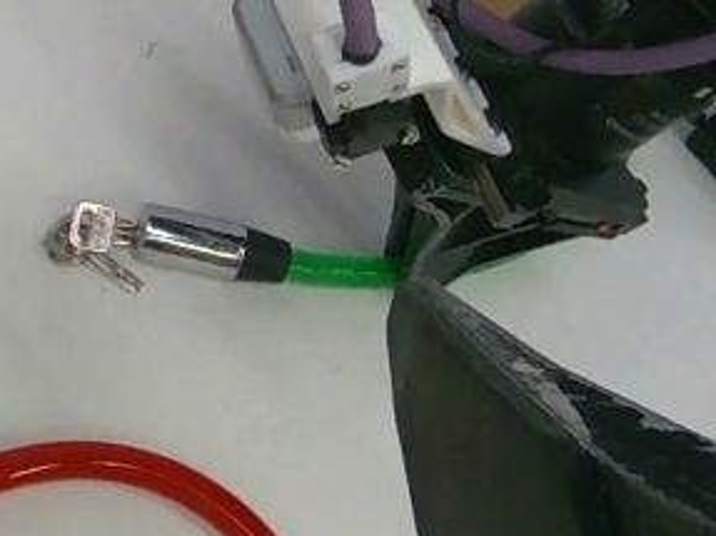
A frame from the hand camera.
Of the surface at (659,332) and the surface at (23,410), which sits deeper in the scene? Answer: the surface at (659,332)
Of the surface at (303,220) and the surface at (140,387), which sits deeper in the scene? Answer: the surface at (303,220)
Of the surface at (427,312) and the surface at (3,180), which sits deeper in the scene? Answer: the surface at (3,180)
